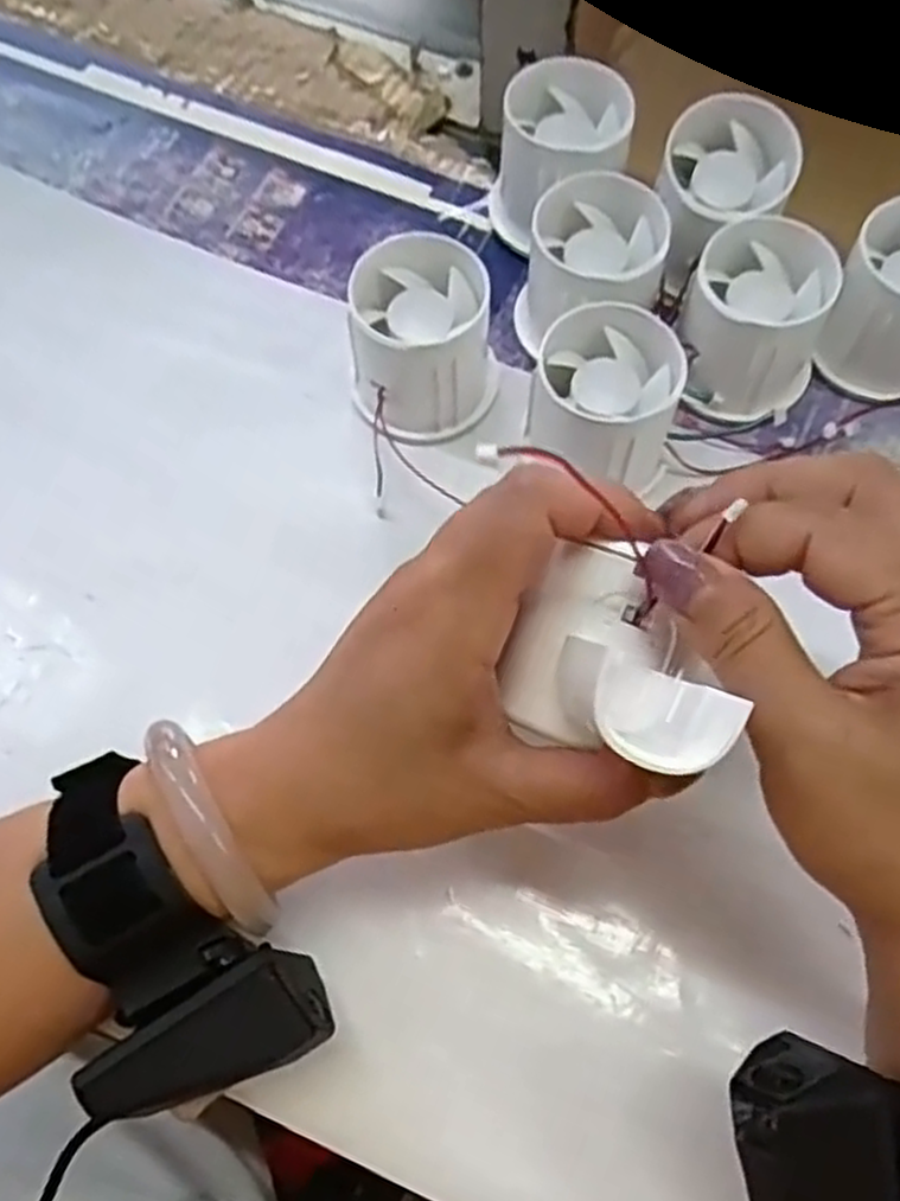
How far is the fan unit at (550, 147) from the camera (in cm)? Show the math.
Endpoints: (555, 57), (526, 256)
Real size: about 8.3 cm
Size in the image = sqrt((555 - 526)^2 + (256 - 57)^2) = 201 px
Focal length: about 930 px
Distance = focal length * real size / size in the image = 930 * 8.3 / 201 = 38.4 cm
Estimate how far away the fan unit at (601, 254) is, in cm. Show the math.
Endpoints: (642, 184), (532, 358)
Real size: about 8.0 cm
Size in the image = sqrt((642 - 532)^2 + (358 - 184)^2) = 206 px
Distance = focal length * real size / size in the image = 930 * 8.0 / 206 = 36.1 cm
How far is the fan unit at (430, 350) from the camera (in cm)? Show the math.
Endpoints: (421, 232), (421, 443)
Real size: about 8.0 cm
Size in the image = 443 - 232 = 211 px
Distance = focal length * real size / size in the image = 930 * 8.0 / 211 = 35.3 cm
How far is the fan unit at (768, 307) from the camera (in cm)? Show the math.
Endpoints: (759, 216), (759, 422)
Real size: about 7.9 cm
Size in the image = 422 - 216 = 206 px
Distance = focal length * real size / size in the image = 930 * 7.9 / 206 = 35.7 cm
